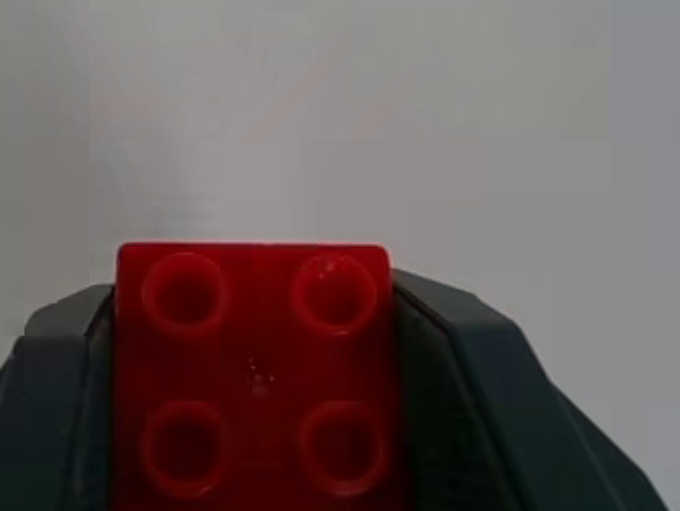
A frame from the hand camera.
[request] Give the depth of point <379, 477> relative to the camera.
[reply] 8.3 cm.
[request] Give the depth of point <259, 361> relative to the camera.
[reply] 8.6 cm.
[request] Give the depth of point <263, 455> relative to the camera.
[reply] 8.3 cm.
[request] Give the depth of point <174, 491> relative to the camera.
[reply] 7.9 cm.
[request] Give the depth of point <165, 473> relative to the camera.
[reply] 8.1 cm.
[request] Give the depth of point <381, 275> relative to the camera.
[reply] 9.1 cm.
